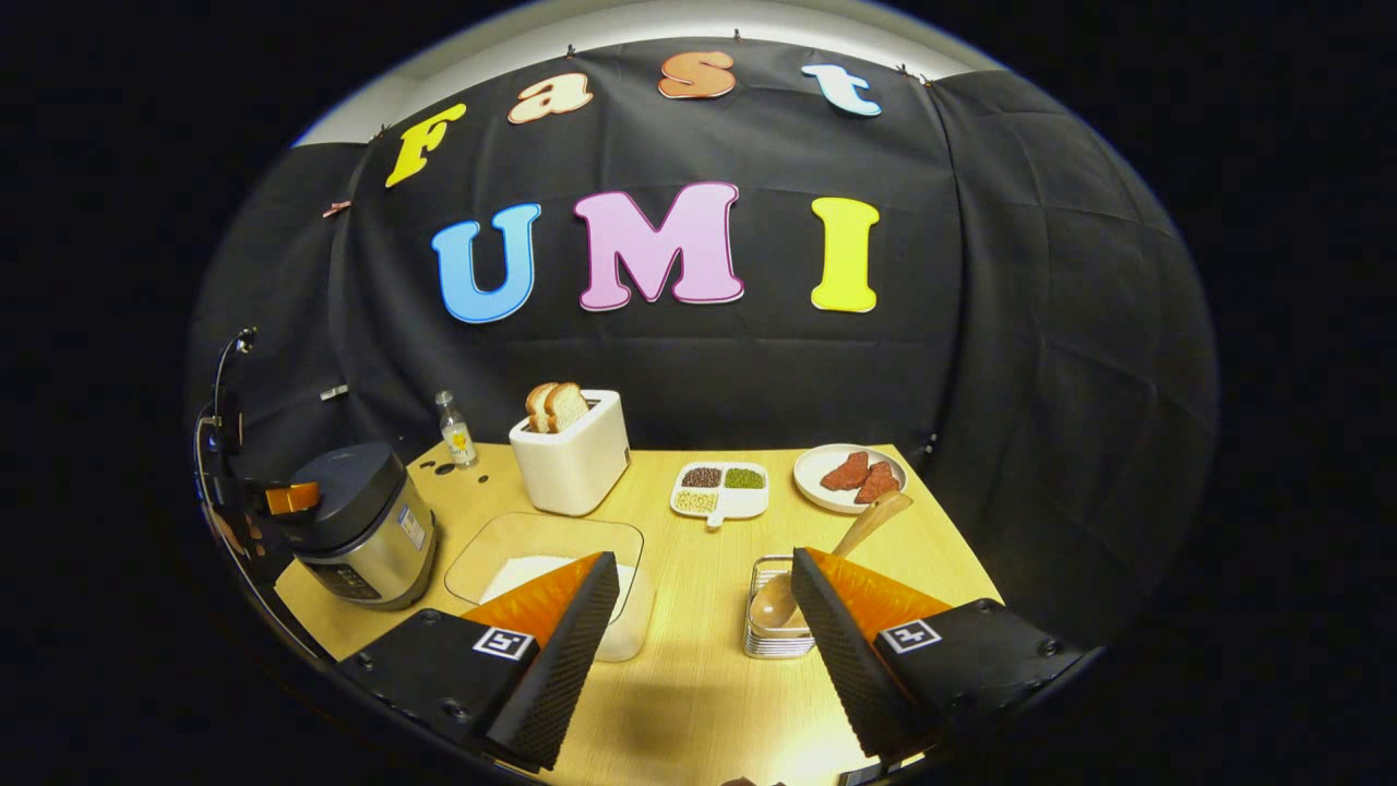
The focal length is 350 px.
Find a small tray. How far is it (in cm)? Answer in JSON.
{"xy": [739, 503], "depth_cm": 51.9}
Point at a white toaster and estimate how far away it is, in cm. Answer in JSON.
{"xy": [574, 462], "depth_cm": 48.6}
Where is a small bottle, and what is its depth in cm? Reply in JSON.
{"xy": [453, 424], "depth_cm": 61.0}
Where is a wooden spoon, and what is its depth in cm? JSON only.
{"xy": [773, 609], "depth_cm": 25.4}
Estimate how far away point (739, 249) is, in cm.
66.8
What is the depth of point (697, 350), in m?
0.744
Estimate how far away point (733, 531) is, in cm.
46.7
